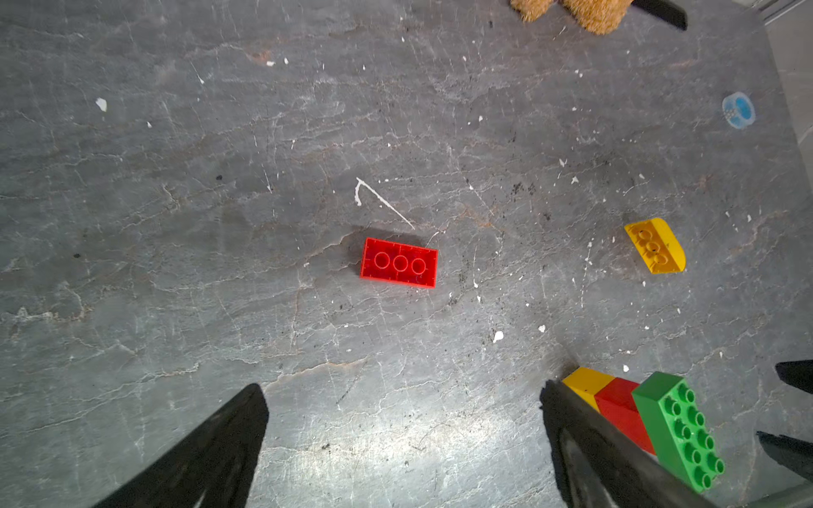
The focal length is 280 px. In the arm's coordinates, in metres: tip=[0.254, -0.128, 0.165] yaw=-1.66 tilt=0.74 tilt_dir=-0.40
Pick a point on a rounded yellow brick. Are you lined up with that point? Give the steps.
Rounded yellow brick: pixel (655, 245)
Where the gripper would land if lowered vertically: (357, 350)
Gap right in the picture ≈ 0.337 m
Gap up in the picture ≈ 0.097 m
Picture right, in the arm's axes = (cos(yaw), sin(yaw)) = (cos(-1.66), sin(-1.66)) = (-0.089, -0.996)
Picture up, in the arm's axes = (-sin(yaw), cos(yaw)) = (0.996, -0.089)
Move = gap right × picture right + gap up × picture up = 0.337 × (-0.089, -0.996) + 0.097 × (0.996, -0.089) = (0.067, -0.344) m
Goal = tip + move = (0.254, -0.128) + (0.067, -0.344) = (0.321, -0.472) m
Distance to move = √(0.067² + (-0.344)²) = 0.350 m
Lined up (within 0.02 m)? 0.350 ≥ 0.02, so no
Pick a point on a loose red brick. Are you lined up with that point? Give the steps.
Loose red brick: pixel (399, 263)
Where the gripper would land if lowered vertically: (357, 350)
Gap right in the picture ≈ 0.031 m
Gap up in the picture ≈ 0.067 m
Picture right, in the arm's axes = (cos(yaw), sin(yaw)) = (cos(-1.66), sin(-1.66)) = (-0.089, -0.996)
Picture up, in the arm's axes = (-sin(yaw), cos(yaw)) = (0.996, -0.089)
Move = gap right × picture right + gap up × picture up = 0.031 × (-0.089, -0.996) + 0.067 × (0.996, -0.089) = (0.064, -0.037) m
Goal = tip + move = (0.254, -0.128) + (0.064, -0.037) = (0.318, -0.165) m
Distance to move = √(0.064² + (-0.037)²) = 0.074 m
Lined up (within 0.02 m)? 0.074 ≥ 0.02, so no
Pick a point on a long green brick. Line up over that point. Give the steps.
Long green brick: pixel (677, 428)
Where the gripper would land if lowered vertically: (357, 350)
Gap right in the picture ≈ 0.211 m
Gap up in the picture ≈ -0.046 m
Picture right, in the arm's axes = (cos(yaw), sin(yaw)) = (cos(-1.66), sin(-1.66)) = (-0.089, -0.996)
Picture up, in the arm's axes = (-sin(yaw), cos(yaw)) = (0.996, -0.089)
Move = gap right × picture right + gap up × picture up = 0.211 × (-0.089, -0.996) + (-0.046) × (0.996, -0.089) = (-0.065, -0.206) m
Goal = tip + move = (0.254, -0.128) + (-0.065, -0.206) = (0.189, -0.334) m
Distance to move = √((-0.065)² + (-0.206)²) = 0.216 m
Already lined up (within 0.02 m)? 0.216 ≥ 0.02, so no
